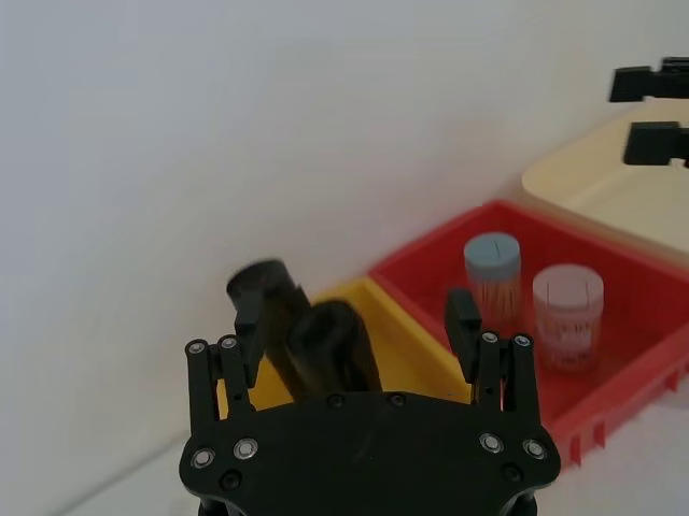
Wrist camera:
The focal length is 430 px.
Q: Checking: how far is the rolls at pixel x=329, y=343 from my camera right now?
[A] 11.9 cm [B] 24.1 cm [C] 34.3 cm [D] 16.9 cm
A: [B]
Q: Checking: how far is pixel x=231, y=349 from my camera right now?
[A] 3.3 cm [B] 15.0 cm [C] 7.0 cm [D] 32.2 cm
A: [B]
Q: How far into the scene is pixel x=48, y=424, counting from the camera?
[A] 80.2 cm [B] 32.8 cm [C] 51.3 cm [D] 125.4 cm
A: [B]
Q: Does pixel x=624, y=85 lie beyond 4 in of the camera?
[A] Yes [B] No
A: [A]
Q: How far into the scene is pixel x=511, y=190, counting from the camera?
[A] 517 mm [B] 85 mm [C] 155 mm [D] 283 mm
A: [A]
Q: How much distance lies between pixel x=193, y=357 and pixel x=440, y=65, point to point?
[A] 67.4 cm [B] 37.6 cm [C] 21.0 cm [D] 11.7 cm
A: [B]
